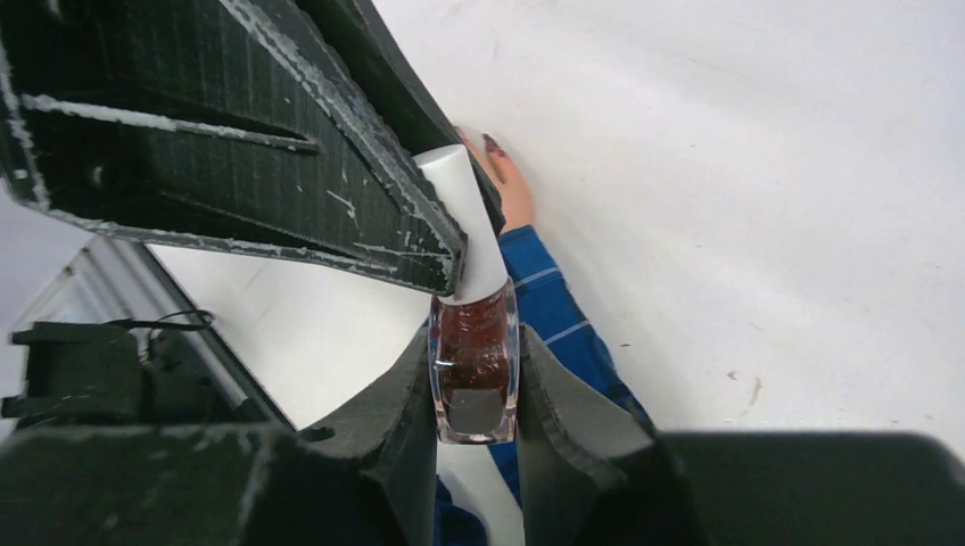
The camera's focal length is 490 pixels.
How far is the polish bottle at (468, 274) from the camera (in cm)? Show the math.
True size ≈ 7.1 cm
Opposite edges: (460, 144), (480, 443)
Apparent size = sqrt((480 - 460)^2 + (443 - 144)^2) = 300 px
Distance = focal length * true size / apparent size = 490 * 7.1 / 300 = 11.6 cm
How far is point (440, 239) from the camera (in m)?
0.093
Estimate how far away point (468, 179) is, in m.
0.101
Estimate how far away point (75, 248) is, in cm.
59.2
